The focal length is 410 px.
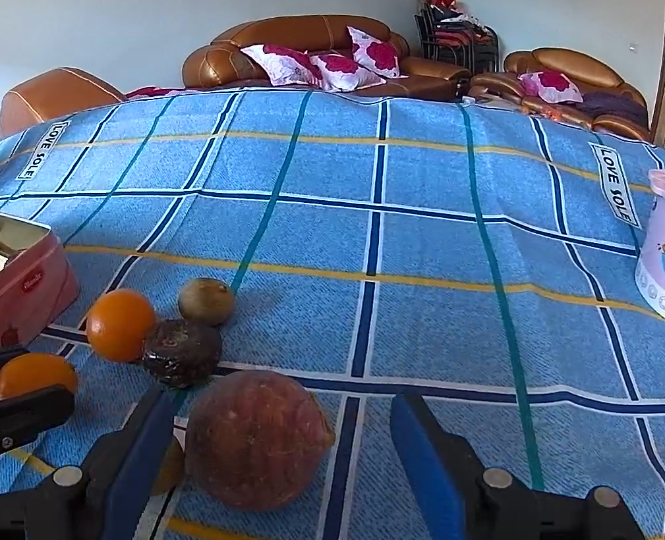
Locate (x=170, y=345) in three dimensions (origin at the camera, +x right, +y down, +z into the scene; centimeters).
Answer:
(-7.0, 3.3, 16.3)

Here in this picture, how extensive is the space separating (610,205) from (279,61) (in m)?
2.17

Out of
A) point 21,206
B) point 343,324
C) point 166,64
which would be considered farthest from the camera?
point 166,64

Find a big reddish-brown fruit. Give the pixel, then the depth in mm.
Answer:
[256,449], 109 mm

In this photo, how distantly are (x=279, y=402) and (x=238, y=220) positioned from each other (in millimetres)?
185

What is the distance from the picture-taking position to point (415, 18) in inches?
136.95

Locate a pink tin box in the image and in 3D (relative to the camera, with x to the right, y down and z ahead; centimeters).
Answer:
[12,225], at (-22.5, -3.5, 22.0)

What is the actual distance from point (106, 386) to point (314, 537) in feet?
0.39

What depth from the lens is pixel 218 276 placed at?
0.775 feet

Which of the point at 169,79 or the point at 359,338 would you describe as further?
the point at 169,79

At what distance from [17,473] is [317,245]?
0.21 metres

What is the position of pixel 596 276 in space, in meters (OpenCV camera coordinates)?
(0.189, 0.002, 0.243)

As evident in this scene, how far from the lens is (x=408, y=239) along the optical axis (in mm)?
266

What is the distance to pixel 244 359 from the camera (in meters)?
0.19

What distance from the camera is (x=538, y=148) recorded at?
32.5cm

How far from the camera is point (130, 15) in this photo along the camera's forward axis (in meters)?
1.82

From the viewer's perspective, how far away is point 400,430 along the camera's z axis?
0.10 meters

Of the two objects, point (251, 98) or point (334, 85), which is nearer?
point (251, 98)

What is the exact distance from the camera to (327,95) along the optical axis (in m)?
0.37
